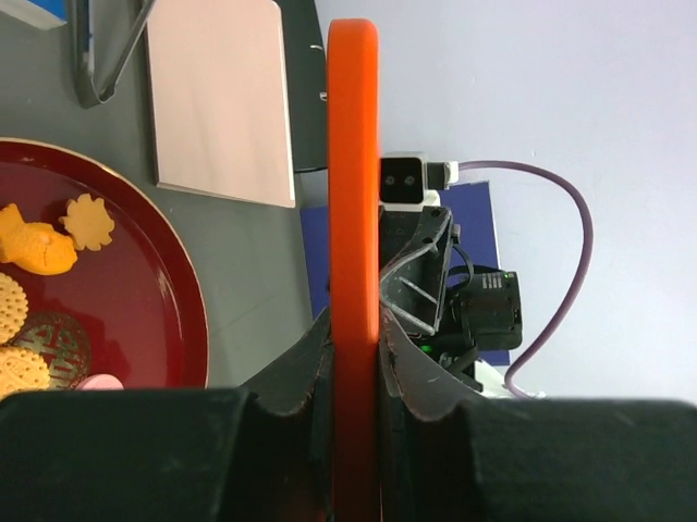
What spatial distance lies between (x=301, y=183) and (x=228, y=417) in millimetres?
749

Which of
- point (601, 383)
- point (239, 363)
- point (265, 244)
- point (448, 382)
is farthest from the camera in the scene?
point (601, 383)

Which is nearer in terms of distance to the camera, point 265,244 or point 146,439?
point 146,439

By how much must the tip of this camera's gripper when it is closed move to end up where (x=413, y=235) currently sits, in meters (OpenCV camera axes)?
(0.042, -0.038, 0.162)

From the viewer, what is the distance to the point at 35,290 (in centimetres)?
29.4

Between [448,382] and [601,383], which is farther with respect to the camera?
[601,383]

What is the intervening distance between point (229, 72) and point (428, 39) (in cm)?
35.5

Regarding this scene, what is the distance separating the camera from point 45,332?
29.8cm

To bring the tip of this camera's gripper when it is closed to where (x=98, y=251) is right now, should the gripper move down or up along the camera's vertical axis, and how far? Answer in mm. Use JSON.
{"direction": "up", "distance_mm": 27}

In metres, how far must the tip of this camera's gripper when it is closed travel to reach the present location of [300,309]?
0.558

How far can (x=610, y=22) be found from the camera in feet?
2.038

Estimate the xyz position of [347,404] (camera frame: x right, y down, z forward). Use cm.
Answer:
(-0.1, 3.4, 10.1)

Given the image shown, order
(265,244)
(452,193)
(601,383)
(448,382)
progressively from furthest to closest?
1. (601,383)
2. (452,193)
3. (265,244)
4. (448,382)

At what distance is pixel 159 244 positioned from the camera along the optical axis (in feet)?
1.318

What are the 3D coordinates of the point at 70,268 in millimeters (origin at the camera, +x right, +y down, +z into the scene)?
(-208, 5, 308)

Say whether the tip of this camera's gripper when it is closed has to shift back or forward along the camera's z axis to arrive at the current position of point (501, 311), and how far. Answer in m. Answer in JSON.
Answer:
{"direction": "forward", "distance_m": 0.221}

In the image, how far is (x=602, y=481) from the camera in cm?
3.0

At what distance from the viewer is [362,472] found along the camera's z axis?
0.102 meters

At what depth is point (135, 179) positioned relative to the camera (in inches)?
15.64

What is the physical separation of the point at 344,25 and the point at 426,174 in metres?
0.275

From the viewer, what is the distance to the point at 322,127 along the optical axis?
715 millimetres

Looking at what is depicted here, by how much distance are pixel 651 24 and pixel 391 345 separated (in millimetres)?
750

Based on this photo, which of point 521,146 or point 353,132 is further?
point 521,146

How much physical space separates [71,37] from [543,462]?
0.451 meters

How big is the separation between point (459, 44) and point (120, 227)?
58.9 centimetres

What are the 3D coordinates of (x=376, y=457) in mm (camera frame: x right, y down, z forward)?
(5, 47, 101)

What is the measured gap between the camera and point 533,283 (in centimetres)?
73.0
